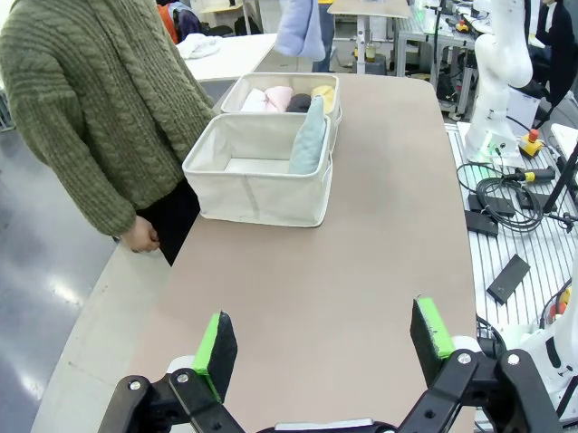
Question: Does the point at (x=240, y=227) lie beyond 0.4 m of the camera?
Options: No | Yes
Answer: Yes

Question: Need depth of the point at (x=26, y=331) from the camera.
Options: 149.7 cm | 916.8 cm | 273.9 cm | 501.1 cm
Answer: 149.7 cm

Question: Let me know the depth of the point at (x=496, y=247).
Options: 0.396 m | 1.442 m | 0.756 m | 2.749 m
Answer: 0.756 m

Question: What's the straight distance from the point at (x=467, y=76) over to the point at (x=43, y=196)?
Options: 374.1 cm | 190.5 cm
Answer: 374.1 cm

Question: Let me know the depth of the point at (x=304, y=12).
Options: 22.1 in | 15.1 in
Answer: 22.1 in

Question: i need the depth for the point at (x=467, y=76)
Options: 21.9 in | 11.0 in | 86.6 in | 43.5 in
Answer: 86.6 in

